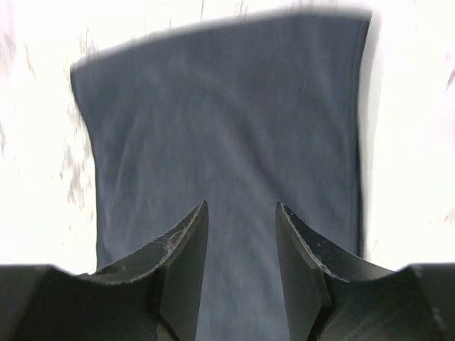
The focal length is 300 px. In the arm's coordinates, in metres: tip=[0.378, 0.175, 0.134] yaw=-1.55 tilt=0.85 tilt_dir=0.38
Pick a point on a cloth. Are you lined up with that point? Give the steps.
Cloth: pixel (233, 116)
Going straight down, the gripper lands at: (294, 183)
Error right in the picture ≈ -0.058 m
Error up in the picture ≈ 0.059 m
Picture right, in the arm's axes = (cos(yaw), sin(yaw)) = (cos(-1.55), sin(-1.55)) = (0.021, -1.000)
Picture up, in the arm's axes = (-sin(yaw), cos(yaw)) = (1.000, 0.021)
Move = error right × picture right + error up × picture up = -0.058 × (0.021, -1.000) + 0.059 × (1.000, 0.021) = (0.058, 0.059) m
Goal = tip + move = (0.378, 0.175) + (0.058, 0.059) = (0.436, 0.234) m
Distance to move = √(0.058² + 0.059²) = 0.083 m
Lined up (within 0.02 m)? 0.083 ≥ 0.02, so no
